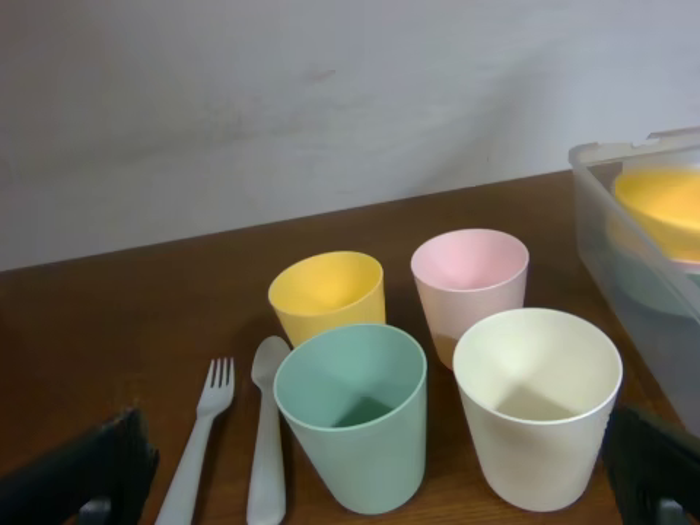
In the depth comparison of point (649,216) and point (535,187), the closer one is point (649,216).
In the depth comparison of point (353,83) and point (605,236), the closer one is point (605,236).
In the depth comparison of point (479,299) and point (91,51), the closer one is point (479,299).
In camera coordinates, point (642,98) has a depth of 21.5 in.
